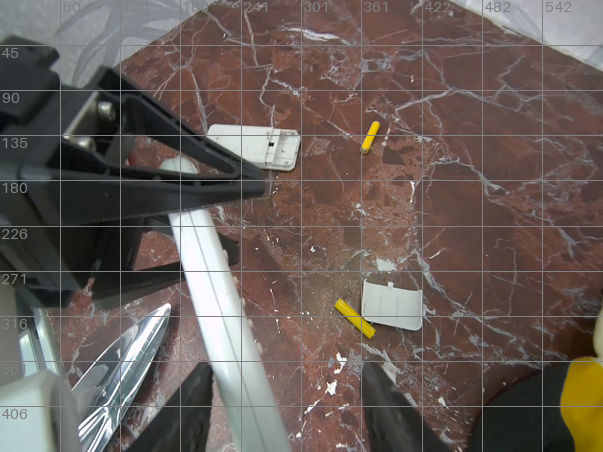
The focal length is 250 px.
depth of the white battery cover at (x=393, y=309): 26 cm.
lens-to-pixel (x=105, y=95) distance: 9 cm.
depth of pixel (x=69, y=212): 8 cm.
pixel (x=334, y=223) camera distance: 30 cm.
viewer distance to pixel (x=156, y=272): 13 cm.
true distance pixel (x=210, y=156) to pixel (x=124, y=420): 28 cm.
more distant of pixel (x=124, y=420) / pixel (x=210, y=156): Pixel (x=124, y=420).
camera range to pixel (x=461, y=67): 37 cm.
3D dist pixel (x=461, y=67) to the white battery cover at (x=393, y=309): 33 cm.
